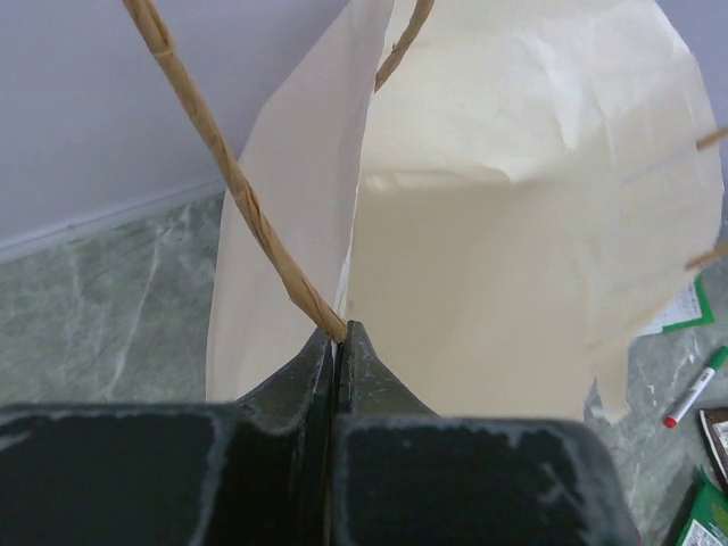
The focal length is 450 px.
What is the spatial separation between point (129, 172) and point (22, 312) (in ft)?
0.472

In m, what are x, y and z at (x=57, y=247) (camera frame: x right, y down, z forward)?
(-0.262, -0.025, 0.378)

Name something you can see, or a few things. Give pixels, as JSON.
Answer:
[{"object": "bag wall", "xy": [501, 284]}, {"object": "twisted paper handle", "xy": [245, 205]}]

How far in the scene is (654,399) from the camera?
1.643 feet

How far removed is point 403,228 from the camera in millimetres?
323

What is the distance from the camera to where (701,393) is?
20.45 inches

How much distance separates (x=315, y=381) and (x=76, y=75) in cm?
25.8

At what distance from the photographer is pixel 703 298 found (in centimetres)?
55.7

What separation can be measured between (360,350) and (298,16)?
10.37 inches

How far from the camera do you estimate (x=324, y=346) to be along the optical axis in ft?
0.375

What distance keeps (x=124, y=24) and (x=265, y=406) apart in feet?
0.814

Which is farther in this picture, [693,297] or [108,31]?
[693,297]

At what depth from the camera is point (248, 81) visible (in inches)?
12.82

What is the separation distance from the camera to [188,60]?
28.0cm

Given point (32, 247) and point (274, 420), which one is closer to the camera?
point (274, 420)

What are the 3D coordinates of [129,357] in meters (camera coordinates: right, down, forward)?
(-0.196, 0.068, 0.370)

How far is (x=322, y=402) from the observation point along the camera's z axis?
8.2 cm

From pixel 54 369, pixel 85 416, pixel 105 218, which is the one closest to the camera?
pixel 85 416
